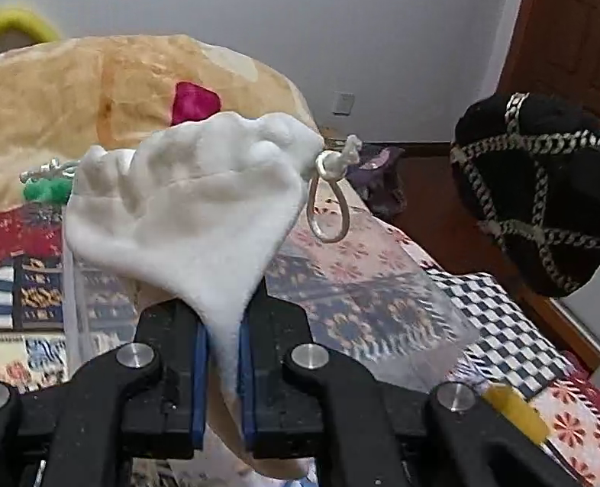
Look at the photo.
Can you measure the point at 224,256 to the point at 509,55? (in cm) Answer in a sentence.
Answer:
The Euclidean distance from the point at 224,256 to the point at 509,55 measures 241.7 centimetres.
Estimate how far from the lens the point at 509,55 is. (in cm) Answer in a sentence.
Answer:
From the lens, the point at 509,55 is about 206.2 centimetres away.
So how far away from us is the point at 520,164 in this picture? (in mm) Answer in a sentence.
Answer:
The depth of the point at 520,164 is 178 millimetres.
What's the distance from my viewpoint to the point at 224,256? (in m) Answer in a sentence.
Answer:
Relative to the camera, the point at 224,256 sits at a depth of 0.101 metres.
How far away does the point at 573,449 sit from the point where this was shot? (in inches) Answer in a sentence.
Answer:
The point at 573,449 appears at a camera distance of 12.8 inches.
